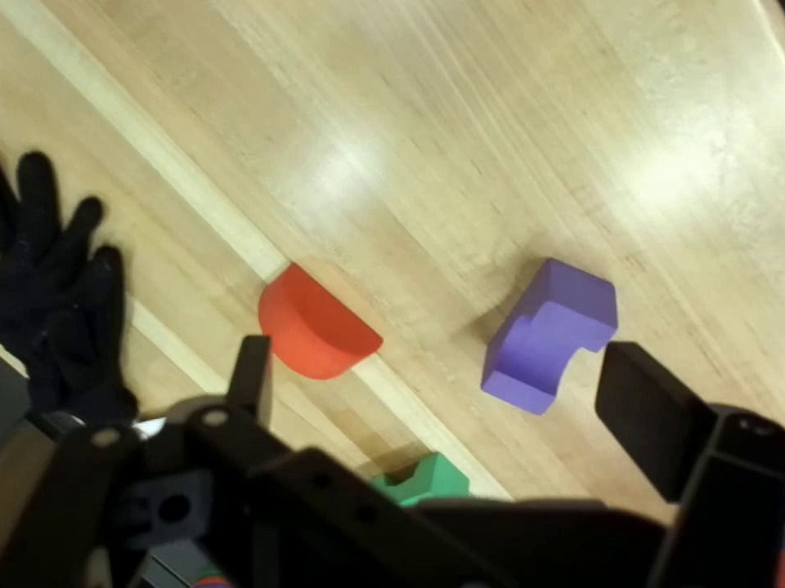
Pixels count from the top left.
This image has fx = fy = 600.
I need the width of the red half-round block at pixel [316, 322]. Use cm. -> Approx. 5.2 centimeters
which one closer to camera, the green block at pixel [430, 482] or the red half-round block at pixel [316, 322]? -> The red half-round block
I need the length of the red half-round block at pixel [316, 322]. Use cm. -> Approx. 7.5 centimeters
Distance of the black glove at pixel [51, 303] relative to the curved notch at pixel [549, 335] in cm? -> Approx. 33.0 centimeters
